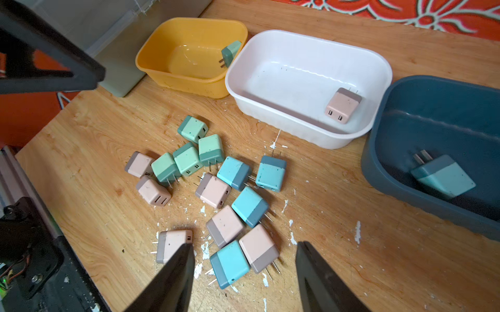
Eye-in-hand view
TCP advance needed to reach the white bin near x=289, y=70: 0.348m
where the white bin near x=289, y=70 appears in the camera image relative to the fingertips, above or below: above
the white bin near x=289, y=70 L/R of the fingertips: right
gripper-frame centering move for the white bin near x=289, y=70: right 0.093m, up 0.066m
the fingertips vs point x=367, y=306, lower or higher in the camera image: higher
